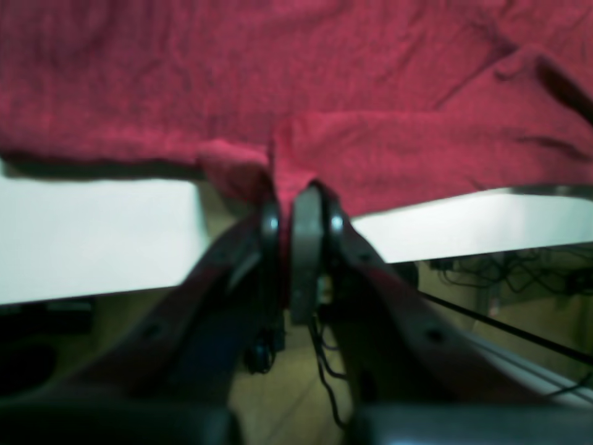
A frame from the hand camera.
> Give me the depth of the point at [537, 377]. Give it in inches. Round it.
11 in, roughly.
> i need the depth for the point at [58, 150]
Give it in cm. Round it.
Roughly 15 cm from the viewpoint.
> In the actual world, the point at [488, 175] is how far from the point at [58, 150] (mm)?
Approximately 270 mm.
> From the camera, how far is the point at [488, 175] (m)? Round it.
Its depth is about 0.25 m.
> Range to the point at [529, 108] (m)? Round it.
Somewhere near 0.26 m.
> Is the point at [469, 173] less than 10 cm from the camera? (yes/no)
No.
